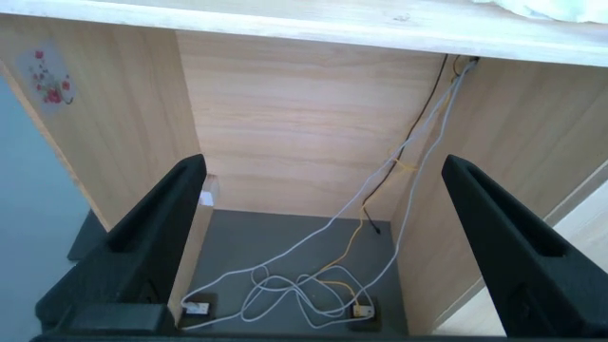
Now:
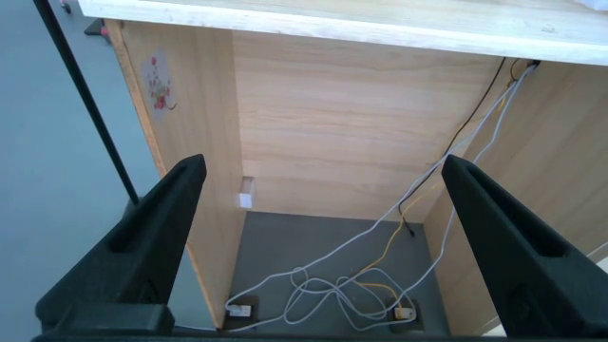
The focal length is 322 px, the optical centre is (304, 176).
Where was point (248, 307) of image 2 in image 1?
[206, 304]
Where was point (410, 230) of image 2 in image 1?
[376, 228]
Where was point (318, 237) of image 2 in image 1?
[282, 235]
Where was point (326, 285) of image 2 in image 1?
[286, 283]
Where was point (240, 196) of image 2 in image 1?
[200, 193]
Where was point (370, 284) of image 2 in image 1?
[330, 282]
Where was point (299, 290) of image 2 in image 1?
[258, 287]
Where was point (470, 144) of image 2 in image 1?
[423, 141]
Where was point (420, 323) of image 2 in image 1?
[378, 321]
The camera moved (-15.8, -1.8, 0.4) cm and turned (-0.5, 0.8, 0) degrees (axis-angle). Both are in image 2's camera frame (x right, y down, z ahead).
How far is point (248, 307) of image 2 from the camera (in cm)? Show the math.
In image 1: (206, 304)
Lens distortion: small
With the camera's turn undone = (206, 304) rotated by (0.5, -0.8, 0) degrees = (201, 301)
Disparity in x = 201 - 248 = -47 px
Pixels from centre = 201 - 304 = -103 px
Depth = (focal length * move right - pixels from centre * move ahead) / disparity = (322 * (-15.8) - (-103) * 0.4) / (-47) = (-5087.6 - (-41.2)) / (-47) = -5046.4 / (-47) = 107.4 cm
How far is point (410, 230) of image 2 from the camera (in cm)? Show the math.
In image 1: (376, 228)
Lens distortion: small
With the camera's turn undone = (376, 228) rotated by (0.5, -0.8, 0) degrees = (371, 225)
Disparity in x = 371 - 410 = -39 px
Pixels from centre = 371 - 304 = 67 px
Depth = (focal length * move right - pixels from centre * move ahead) / disparity = (322 * (-15.8) - 67 * 0.4) / (-39) = (-5087.6 - 26.8) / (-39) = -5114.4 / (-39) = 131.1 cm
